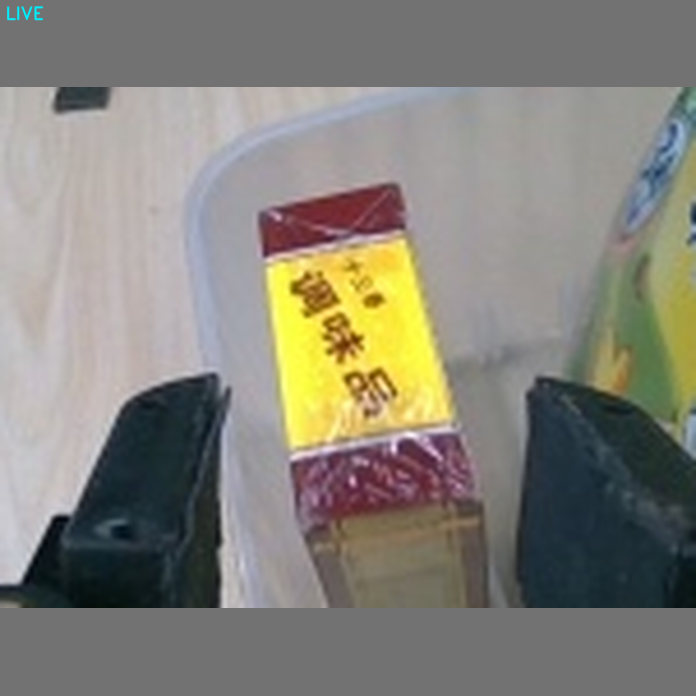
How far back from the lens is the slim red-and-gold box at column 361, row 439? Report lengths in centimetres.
Estimated at 13.2 centimetres.
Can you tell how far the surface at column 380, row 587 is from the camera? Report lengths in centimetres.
The depth is 14.2 centimetres.
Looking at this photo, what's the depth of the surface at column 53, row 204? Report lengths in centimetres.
The camera is 35.5 centimetres from the surface at column 53, row 204.
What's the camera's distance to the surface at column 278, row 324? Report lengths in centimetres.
Roughly 14.6 centimetres.
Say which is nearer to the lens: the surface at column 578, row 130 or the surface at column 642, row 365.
That would be the surface at column 642, row 365.
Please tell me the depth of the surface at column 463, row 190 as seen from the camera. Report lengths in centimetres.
Around 25.0 centimetres.
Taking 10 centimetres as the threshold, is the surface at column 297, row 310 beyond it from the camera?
Yep.
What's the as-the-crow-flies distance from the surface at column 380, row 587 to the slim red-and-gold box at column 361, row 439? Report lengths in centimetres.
roughly 2.4 centimetres
